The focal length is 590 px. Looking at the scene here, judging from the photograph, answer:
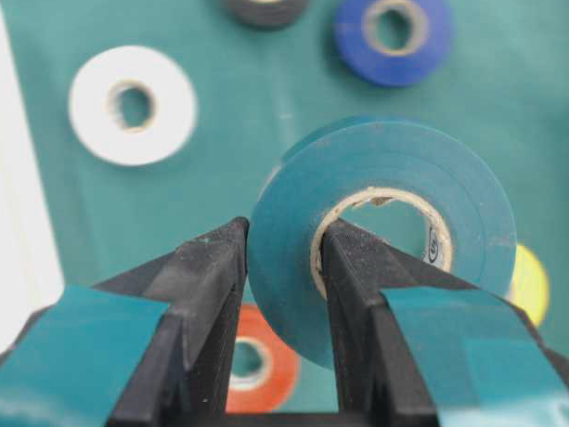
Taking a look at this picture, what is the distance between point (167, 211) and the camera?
41.4 centimetres

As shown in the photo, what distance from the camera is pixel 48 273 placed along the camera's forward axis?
0.373 m

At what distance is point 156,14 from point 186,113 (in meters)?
0.075

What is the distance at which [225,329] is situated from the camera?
133mm

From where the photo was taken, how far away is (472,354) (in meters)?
0.079

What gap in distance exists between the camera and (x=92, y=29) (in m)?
0.407

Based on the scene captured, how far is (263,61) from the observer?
1.344 ft

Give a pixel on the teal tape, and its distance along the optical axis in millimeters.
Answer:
(381, 178), 144 millimeters

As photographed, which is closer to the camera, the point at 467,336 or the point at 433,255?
the point at 467,336

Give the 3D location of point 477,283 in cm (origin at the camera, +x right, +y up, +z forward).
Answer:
(4.9, -1.8, 15.1)

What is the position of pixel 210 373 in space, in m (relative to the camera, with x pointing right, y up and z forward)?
(-0.015, -0.032, 0.118)

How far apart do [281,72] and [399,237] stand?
0.141 meters

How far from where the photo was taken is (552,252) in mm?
419

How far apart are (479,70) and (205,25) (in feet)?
0.629

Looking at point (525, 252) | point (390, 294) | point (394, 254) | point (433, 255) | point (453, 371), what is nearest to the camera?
point (453, 371)

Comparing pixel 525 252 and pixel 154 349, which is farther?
pixel 525 252

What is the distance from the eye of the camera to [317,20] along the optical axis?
0.409 metres

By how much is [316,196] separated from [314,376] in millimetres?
300
